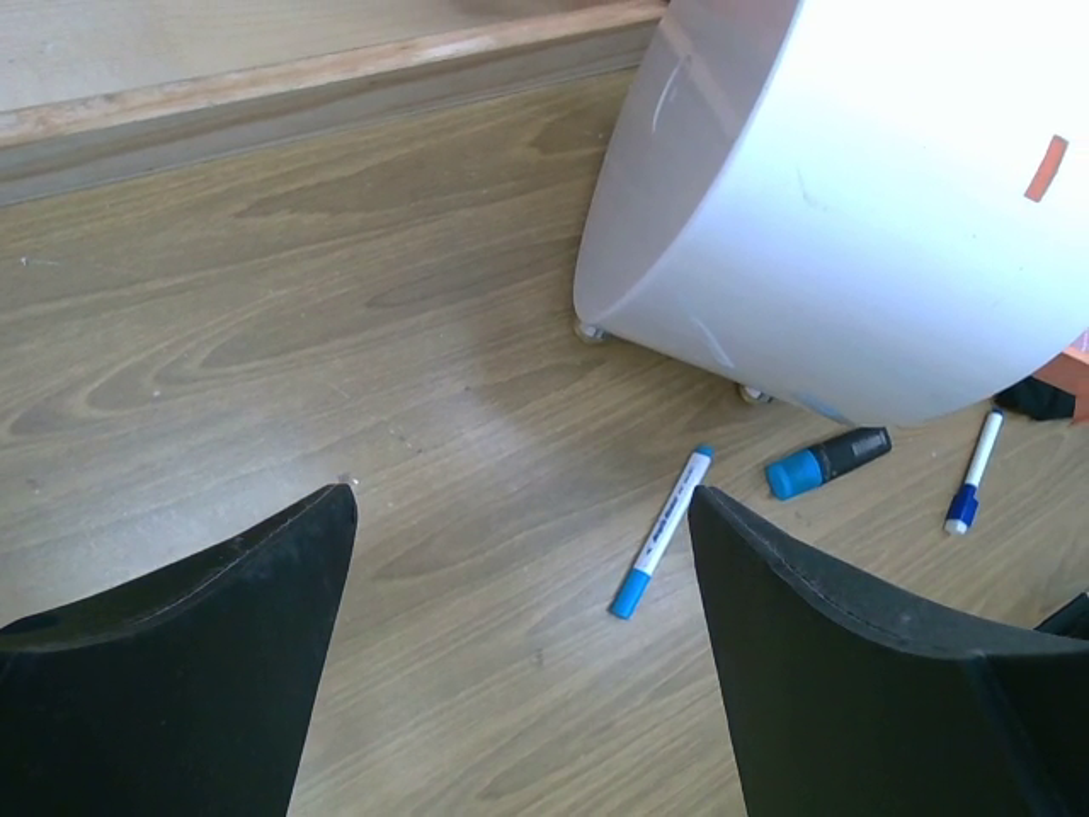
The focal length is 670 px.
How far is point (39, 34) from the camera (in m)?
0.359
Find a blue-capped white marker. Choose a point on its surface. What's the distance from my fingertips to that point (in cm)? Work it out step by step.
Where the fingertips would meet: pixel (520, 500), depth ≈ 14.9 cm
Blue-capped white marker: pixel (625, 603), depth ≈ 40.5 cm
Ahead = object depth − fingertip depth = 40.5 − 14.9 = 25.6 cm
Right of the fingertips ≈ 5.3 cm
Down from the fingertips ≈ 9.5 cm
Total distance = √(ahead² + right² + down²) = √(25.6² + 5.3² + 9.5²) = 27.8 cm
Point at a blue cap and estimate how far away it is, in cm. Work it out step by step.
Pixel: (795, 475)
Edges: (770, 486), (819, 464)
Apparent size = √((819 − 770)² + (486 − 464)²) = 54 px
True size ≈ 3.8 cm
Distance = focal length × true size ÷ apparent size = 670 × 3.8 ÷ 54 = 47.1 cm
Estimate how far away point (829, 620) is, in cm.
7.8
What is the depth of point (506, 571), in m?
0.394
